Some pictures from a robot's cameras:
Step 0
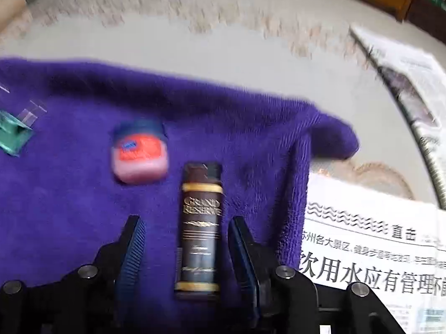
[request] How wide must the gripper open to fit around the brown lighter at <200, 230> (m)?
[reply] 0.022 metres
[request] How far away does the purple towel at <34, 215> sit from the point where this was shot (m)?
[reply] 0.149 metres
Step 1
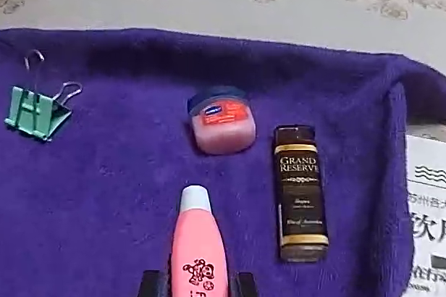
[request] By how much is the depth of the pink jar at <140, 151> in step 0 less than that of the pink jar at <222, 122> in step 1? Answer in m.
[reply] 0.086 metres
